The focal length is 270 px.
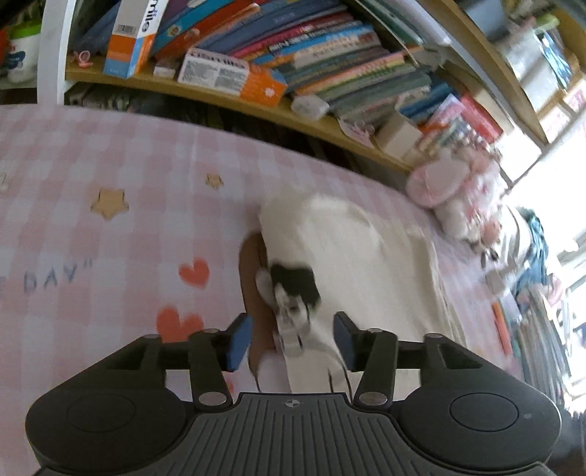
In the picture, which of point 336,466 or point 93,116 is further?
point 93,116

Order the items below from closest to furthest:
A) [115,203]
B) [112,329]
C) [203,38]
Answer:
[112,329] → [115,203] → [203,38]

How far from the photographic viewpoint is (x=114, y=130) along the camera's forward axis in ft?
0.784

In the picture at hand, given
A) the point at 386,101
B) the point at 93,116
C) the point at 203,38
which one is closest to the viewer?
the point at 93,116

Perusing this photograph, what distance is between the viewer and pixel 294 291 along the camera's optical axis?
19.9 centimetres

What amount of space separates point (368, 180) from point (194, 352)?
1.382 ft

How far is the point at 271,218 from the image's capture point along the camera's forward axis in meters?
0.231

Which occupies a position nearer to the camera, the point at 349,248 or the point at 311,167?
the point at 349,248

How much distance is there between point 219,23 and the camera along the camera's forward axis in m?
0.264

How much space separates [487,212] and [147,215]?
59.1cm

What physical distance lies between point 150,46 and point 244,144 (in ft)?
0.654

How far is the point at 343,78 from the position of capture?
0.373 m

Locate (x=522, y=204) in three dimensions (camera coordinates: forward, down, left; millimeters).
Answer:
(1157, -274, -1332)

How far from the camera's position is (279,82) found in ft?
1.050

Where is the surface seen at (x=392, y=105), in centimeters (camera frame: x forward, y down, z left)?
(42.0, -26.5, -17.8)

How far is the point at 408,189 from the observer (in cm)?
47.5

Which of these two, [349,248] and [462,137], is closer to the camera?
[349,248]

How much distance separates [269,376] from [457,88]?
2.051ft

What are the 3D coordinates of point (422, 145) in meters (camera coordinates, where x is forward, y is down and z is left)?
(0.455, -0.205, -0.248)

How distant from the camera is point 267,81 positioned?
0.313m

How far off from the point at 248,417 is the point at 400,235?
0.309m

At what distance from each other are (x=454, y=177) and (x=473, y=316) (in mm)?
251

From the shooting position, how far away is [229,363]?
3.48 inches
